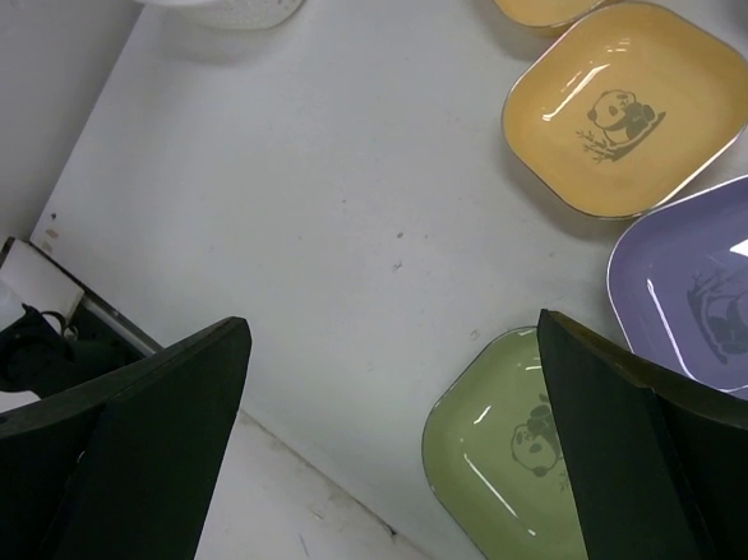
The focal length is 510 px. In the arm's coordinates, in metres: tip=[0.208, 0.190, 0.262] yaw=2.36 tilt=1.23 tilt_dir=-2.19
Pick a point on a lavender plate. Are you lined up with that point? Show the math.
Lavender plate: pixel (712, 274)
Where the gripper would land if it went straight down: (548, 381)
Gap right in the image ≈ 0.111 m
Gap up in the image ≈ 0.061 m
Image right, in the arm's axes = (cos(yaw), sin(yaw)) = (cos(2.36), sin(2.36)) = (-0.710, 0.704)
Image up, in the arm's axes = (-sin(yaw), cos(yaw)) = (-0.704, -0.710)
Move = gap right × image right + gap up × image up = 0.111 × (-0.710, 0.704) + 0.061 × (-0.704, -0.710) = (-0.122, 0.035) m
Goal = tip + move = (0.208, 0.190) + (-0.122, 0.035) = (0.086, 0.225) m
Distance to move = √((-0.122)² + 0.035²) = 0.127 m
Lined up (within 0.02 m)? 0.127 ≥ 0.02, so no
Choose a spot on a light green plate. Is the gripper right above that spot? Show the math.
Light green plate: pixel (492, 450)
Where the gripper would land if it went straight down: (548, 381)
Gap right in the image ≈ -0.042 m
Gap up in the image ≈ -0.046 m
Image right, in the arm's axes = (cos(yaw), sin(yaw)) = (cos(2.36), sin(2.36)) = (-0.710, 0.704)
Image up, in the arm's axes = (-sin(yaw), cos(yaw)) = (-0.704, -0.710)
Move = gap right × image right + gap up × image up = -0.042 × (-0.710, 0.704) + (-0.046) × (-0.704, -0.710) = (0.062, 0.003) m
Goal = tip + move = (0.208, 0.190) + (0.062, 0.003) = (0.270, 0.193) m
Distance to move = √(0.062² + 0.003²) = 0.062 m
Lined up (within 0.02 m)? 0.062 ≥ 0.02, so no
